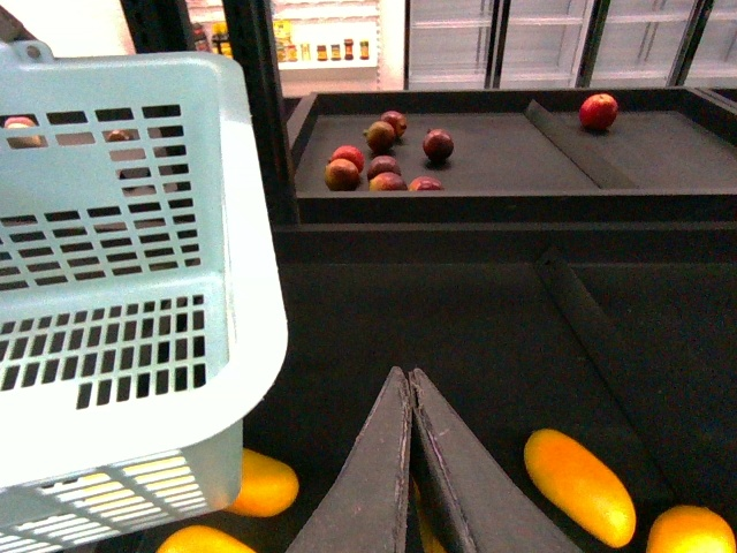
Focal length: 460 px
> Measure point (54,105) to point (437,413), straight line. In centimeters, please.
34.4cm.
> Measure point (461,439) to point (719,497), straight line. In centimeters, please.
55.7cm.
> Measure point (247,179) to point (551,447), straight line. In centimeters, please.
41.5cm.
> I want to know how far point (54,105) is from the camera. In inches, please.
11.9in.
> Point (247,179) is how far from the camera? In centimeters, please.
22.3cm.
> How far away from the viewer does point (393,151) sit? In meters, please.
1.270m.
